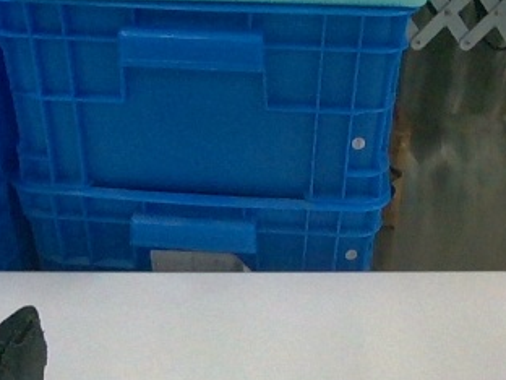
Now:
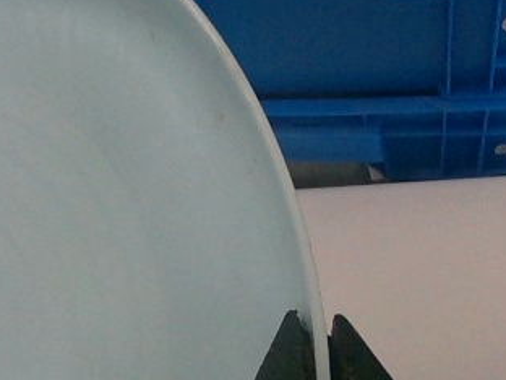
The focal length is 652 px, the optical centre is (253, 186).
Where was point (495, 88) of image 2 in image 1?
[346, 195]
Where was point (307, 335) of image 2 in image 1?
on the gripper
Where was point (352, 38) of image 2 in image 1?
[241, 140]
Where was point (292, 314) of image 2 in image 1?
on the gripper
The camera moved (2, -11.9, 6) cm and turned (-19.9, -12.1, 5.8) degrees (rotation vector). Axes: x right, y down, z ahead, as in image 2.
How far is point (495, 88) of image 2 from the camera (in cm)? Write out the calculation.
Match in image 1: (346, 195)
Lens distortion: small
Corrected for the turn = (346, 195) rotated by (19.9, 12.1, -5.8) degrees = (493, -65)
Shift in y = -65 − 88 = -153 px
Pixels from centre = -65 − 186 = -251 px
Depth = (focal length × move down − pixels from centre × move ahead) / shift = (652 × (-11.9) − (-251) × 6) / (-153) = (-7758.8 − (-1506)) / (-153) = -6252.8 / (-153) = 40.9 cm
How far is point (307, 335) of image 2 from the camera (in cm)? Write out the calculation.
Match in image 1: it moves with the camera, so can't triangulate
Depth ≈ 8.8 cm
